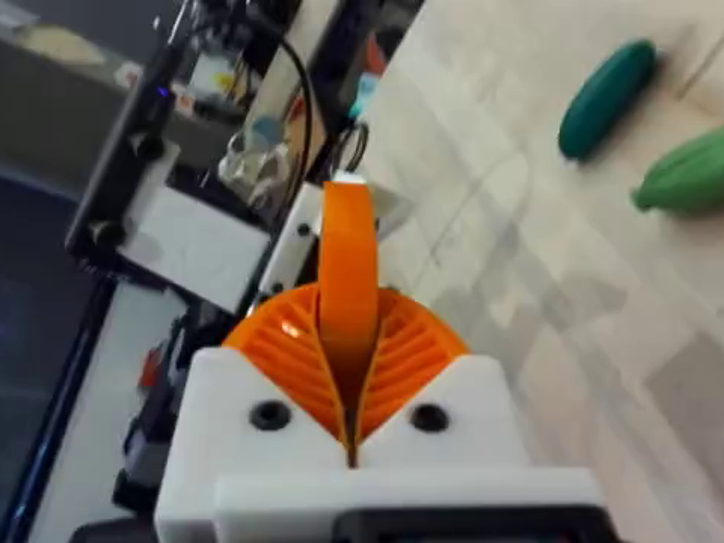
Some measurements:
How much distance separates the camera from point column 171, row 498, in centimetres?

Roughly 9.9cm from the viewpoint.

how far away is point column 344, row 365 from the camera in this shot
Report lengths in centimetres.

Around 15.4cm.

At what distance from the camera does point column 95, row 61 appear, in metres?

3.441m from the camera.

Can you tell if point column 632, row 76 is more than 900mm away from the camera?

No.

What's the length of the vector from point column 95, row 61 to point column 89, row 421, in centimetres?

I'd say 246.0cm.

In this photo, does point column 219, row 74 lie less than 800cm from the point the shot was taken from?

Yes.

